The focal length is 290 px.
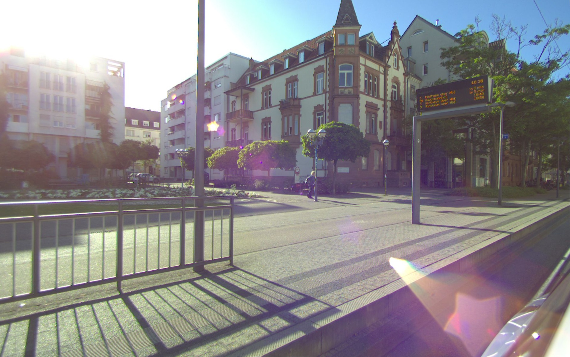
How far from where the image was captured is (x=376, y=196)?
62.8ft

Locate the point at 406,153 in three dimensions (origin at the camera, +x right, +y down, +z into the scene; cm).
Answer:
(1553, -257, 3648)

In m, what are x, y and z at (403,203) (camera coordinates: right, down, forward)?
(6.09, 1.34, 14.68)

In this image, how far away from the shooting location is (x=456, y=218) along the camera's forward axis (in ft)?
27.8

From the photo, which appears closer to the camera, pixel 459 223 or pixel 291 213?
pixel 459 223

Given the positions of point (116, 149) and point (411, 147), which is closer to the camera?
point (116, 149)

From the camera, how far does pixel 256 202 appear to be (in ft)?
48.3

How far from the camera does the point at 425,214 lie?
9468 millimetres

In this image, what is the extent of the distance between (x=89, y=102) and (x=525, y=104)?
5295 centimetres

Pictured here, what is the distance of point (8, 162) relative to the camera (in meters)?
24.5

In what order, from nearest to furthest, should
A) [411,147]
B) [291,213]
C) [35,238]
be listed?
[35,238] < [291,213] < [411,147]

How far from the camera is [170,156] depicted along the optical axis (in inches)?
2559

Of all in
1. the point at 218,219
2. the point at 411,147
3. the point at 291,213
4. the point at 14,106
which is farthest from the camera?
the point at 14,106

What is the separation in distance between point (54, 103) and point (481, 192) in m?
55.3

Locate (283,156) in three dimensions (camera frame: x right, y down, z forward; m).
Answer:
(0.19, -1.62, 26.17)

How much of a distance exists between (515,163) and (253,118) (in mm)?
42908

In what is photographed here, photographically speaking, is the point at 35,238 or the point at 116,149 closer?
the point at 35,238

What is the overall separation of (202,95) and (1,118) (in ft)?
159

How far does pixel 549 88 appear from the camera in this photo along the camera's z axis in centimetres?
1639

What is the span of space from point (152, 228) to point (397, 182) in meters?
28.9

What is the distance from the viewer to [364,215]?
9751 millimetres

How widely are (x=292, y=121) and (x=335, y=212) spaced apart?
24.0 m

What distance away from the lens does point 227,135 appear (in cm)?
4222
